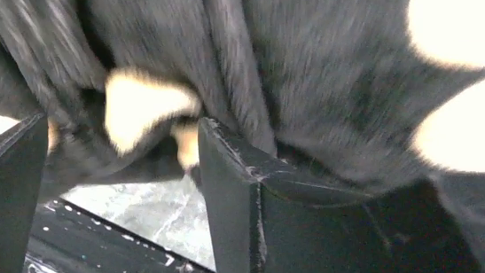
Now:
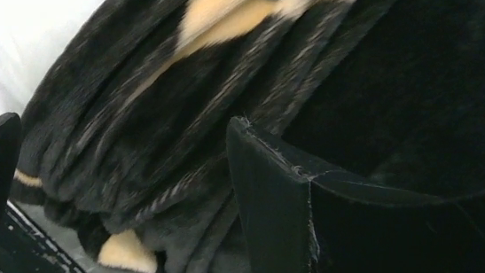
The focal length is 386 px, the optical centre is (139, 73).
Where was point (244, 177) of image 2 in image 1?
on the gripper
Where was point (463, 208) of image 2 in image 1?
on the gripper
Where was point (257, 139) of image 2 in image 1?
on the gripper
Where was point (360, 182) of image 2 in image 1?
on the gripper
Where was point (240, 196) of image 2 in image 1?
on the gripper
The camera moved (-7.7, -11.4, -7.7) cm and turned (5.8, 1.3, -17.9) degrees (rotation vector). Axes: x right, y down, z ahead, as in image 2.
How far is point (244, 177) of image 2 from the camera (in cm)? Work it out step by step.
Same point in image 1: it moves with the camera, so can't triangulate
Estimated depth ≈ 12.0 cm
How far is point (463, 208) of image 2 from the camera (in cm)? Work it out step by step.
Same point in image 1: it moves with the camera, so can't triangulate
Estimated depth ≈ 4.2 cm
